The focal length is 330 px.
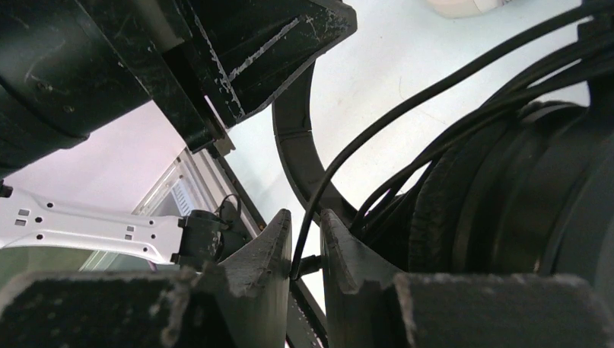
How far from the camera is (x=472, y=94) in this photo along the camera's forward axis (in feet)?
1.460

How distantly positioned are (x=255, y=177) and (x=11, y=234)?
14.02 inches

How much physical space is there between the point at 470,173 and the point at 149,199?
31.49 inches

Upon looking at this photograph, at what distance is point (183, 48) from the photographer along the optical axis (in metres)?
0.111

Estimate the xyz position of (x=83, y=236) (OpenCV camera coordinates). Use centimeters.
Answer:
(-26.0, 7.3, 37.6)

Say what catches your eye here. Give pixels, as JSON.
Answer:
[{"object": "ear cup", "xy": [513, 192]}, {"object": "black cord", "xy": [407, 108]}]

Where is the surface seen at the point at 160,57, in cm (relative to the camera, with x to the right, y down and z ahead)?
(-4.5, -3.6, 10.1)

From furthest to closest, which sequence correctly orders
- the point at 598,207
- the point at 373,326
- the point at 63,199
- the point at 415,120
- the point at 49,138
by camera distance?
the point at 63,199, the point at 415,120, the point at 49,138, the point at 598,207, the point at 373,326

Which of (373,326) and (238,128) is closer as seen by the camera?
(373,326)

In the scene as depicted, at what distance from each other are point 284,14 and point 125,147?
654mm

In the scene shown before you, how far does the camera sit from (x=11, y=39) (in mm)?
93

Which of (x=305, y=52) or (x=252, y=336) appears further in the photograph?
(x=305, y=52)

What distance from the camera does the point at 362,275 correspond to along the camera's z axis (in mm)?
76

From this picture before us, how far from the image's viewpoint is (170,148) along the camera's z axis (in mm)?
743

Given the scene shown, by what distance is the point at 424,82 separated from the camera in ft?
1.603

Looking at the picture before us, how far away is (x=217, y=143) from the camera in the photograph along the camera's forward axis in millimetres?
127

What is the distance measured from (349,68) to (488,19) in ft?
0.713

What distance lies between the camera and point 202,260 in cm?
46.0
